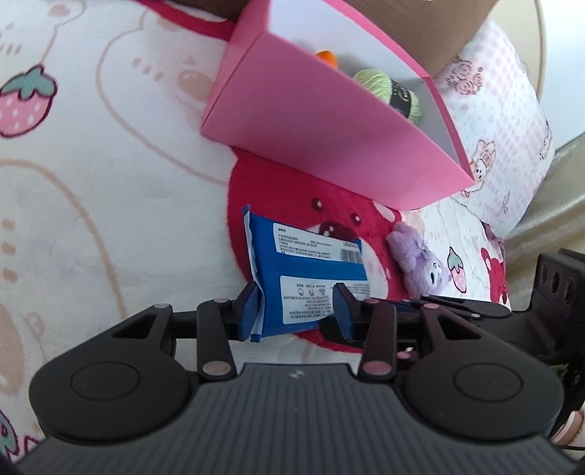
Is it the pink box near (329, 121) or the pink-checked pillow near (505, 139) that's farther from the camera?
That would be the pink-checked pillow.
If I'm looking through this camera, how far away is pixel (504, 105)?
39.5 cm or so.
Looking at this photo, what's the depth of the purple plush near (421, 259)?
The camera is 27.7 cm from the purple plush near (421, 259).
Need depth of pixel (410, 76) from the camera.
About 34.5 cm from the camera.
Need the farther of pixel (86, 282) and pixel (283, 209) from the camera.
Farther: pixel (283, 209)
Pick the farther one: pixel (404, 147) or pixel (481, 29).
Pixel (481, 29) is further.
